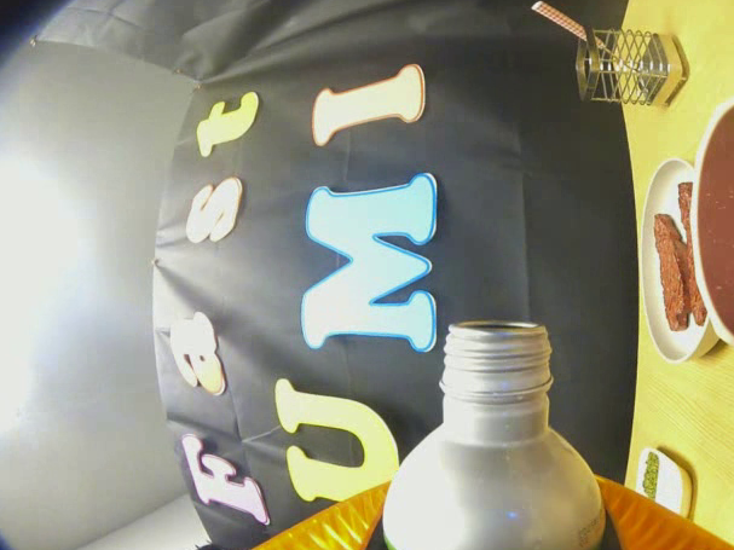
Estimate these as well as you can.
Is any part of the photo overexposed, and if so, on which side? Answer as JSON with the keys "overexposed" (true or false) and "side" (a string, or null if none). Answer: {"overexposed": true, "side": "left"}
How far off is the bottle at (495, 499) from whoever took this picture? Answer: 77 millimeters
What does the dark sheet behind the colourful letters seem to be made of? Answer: Black fabric or similar sheeting
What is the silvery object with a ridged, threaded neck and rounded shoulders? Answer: It is an open bottle without its cap.
What distance separates pixel (339, 169) from the camera? Answer: 821 millimeters
Roughly how far is pixel (610, 295) from the bottle at (495, 499) in the actual scene? Answer: 566 millimeters
